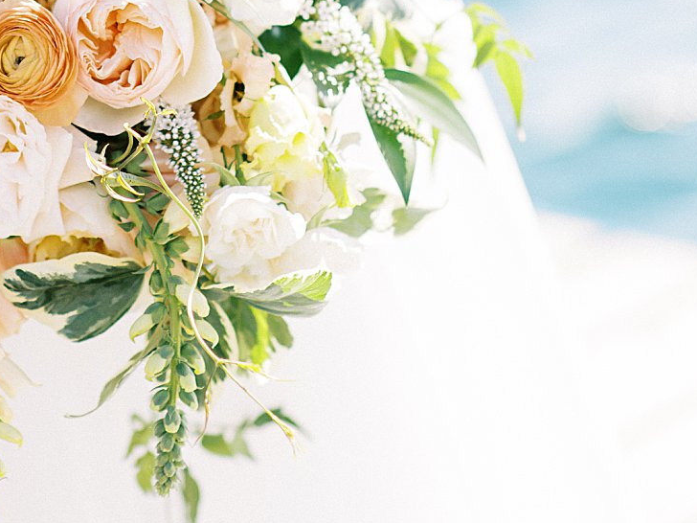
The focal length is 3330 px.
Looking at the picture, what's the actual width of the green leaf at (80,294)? approx. 0.04 meters
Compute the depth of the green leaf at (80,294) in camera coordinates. approx. 1.60 meters
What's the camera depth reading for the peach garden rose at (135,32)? approx. 1.57 meters
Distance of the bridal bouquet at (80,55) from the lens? approx. 1.57 meters
